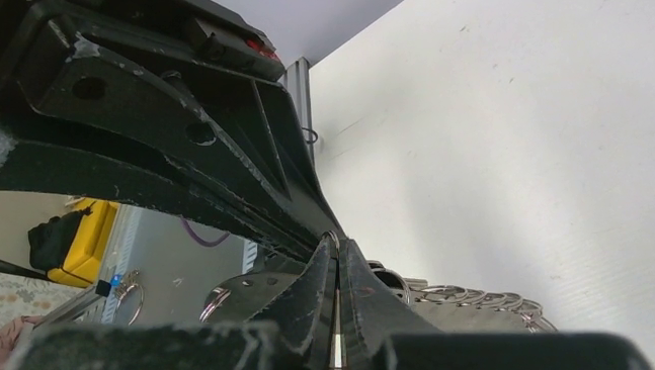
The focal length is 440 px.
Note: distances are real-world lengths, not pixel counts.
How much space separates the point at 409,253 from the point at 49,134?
36.2cm

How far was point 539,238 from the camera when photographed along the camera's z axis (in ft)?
1.17

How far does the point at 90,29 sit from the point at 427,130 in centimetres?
43.3

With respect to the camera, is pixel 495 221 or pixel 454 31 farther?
pixel 454 31

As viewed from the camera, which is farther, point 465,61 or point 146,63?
point 465,61

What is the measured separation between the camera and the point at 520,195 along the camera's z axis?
388 millimetres

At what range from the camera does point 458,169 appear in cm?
45.1

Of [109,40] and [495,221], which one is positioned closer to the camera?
[109,40]

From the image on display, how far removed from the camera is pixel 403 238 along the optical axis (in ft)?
1.48

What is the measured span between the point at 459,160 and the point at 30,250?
8.688 ft

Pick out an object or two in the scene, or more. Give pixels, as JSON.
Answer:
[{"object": "silvery metal keyring", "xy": [470, 299]}]

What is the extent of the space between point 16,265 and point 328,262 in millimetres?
2721

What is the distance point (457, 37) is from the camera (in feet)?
1.84

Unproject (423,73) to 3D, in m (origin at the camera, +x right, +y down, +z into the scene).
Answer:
(0.125, -0.145, 0.567)

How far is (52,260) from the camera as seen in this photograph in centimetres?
233.2

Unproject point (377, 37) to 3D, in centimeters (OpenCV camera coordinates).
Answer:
(7.8, -23.0, 68.6)

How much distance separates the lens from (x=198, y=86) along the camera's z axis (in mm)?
151

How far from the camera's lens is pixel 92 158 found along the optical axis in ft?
0.42
